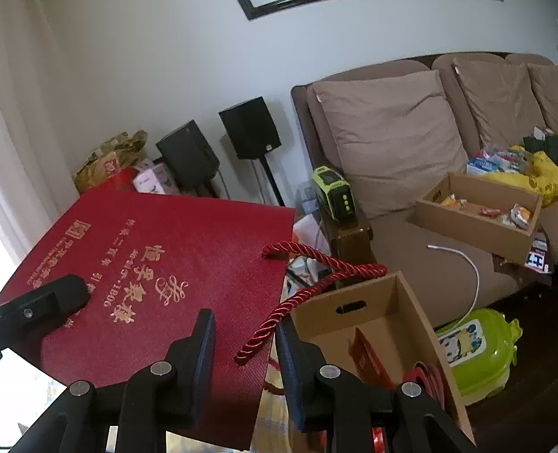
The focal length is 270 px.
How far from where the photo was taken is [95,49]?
0.89m

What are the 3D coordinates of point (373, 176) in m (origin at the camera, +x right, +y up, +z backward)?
(0.320, 0.170, -0.880)

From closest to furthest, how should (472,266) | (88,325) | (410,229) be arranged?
(88,325) → (472,266) → (410,229)

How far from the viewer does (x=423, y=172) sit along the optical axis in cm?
84.5

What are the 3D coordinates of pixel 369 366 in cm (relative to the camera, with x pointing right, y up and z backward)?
(16.3, -23.7, -41.1)

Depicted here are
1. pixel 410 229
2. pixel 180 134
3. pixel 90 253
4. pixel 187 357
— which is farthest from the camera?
pixel 180 134

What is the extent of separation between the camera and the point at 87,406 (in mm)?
48

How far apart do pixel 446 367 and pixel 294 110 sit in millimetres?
1139

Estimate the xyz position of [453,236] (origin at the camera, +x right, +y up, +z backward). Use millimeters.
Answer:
(493, -19, -654)

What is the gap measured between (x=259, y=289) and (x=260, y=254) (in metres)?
0.02

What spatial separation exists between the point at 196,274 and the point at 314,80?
120.5cm

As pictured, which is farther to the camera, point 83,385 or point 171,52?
point 171,52

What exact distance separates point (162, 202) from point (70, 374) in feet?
0.42

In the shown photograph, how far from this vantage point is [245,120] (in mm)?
980

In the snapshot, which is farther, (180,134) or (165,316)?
(180,134)

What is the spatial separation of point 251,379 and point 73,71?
151.6 cm

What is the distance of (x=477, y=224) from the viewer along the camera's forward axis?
22.26 inches

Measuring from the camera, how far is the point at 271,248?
0.15 m

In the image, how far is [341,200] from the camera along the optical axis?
0.61m

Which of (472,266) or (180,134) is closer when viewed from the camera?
(472,266)

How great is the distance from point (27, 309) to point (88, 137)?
4.217 ft

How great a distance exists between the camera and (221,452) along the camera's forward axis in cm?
22.5

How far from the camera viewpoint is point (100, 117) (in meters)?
1.05
